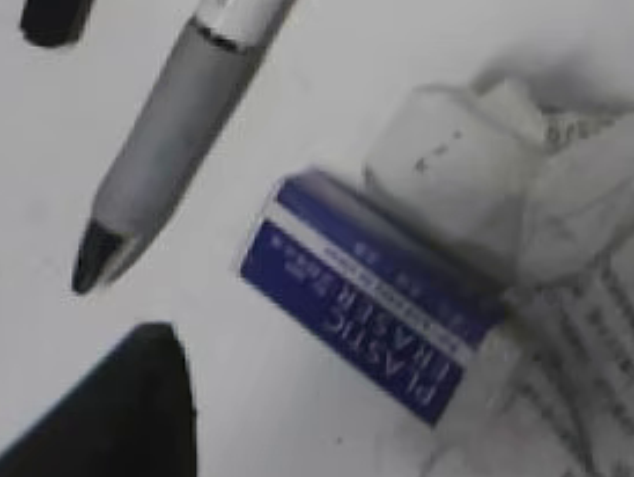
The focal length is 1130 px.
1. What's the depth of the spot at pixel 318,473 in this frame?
208 millimeters
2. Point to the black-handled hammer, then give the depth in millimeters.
Not found
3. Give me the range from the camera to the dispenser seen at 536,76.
No dispenser visible
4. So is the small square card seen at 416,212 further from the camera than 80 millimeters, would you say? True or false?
Not visible
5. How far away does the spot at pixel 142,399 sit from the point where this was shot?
103 millimeters
